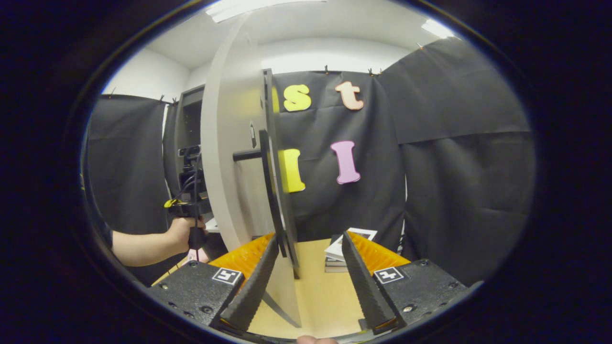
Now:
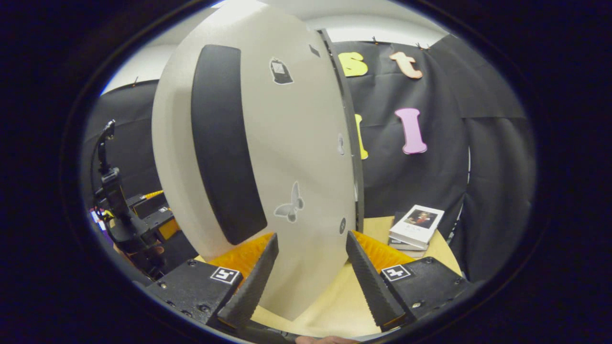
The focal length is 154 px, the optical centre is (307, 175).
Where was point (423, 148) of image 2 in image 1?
[357, 177]
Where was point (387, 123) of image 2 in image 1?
[324, 156]
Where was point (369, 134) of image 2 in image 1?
[306, 167]
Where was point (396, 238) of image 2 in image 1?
[331, 257]
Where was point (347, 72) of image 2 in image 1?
[291, 106]
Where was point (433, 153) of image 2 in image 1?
[368, 180]
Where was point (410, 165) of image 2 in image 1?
[345, 193]
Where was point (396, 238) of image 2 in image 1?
[332, 257]
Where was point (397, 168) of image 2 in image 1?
[332, 197]
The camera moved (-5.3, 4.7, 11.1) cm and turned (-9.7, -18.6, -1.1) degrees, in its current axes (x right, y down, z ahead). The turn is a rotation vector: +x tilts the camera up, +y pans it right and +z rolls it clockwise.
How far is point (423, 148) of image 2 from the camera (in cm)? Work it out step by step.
Match in image 1: (357, 177)
Lens distortion: too large to triangulate
Depth ≈ 71.1 cm
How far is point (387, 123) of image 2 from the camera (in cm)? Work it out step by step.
Match in image 1: (324, 156)
Lens distortion: too large to triangulate
Depth ≈ 76.2 cm
